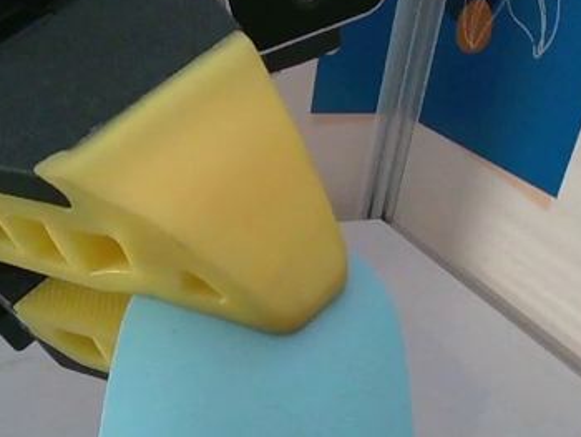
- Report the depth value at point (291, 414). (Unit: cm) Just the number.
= 7.7
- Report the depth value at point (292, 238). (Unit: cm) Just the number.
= 8.2
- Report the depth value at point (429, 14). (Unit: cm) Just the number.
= 82.0
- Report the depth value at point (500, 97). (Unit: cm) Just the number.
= 73.9
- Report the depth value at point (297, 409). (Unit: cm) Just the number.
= 7.8
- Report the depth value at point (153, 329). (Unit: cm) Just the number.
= 8.5
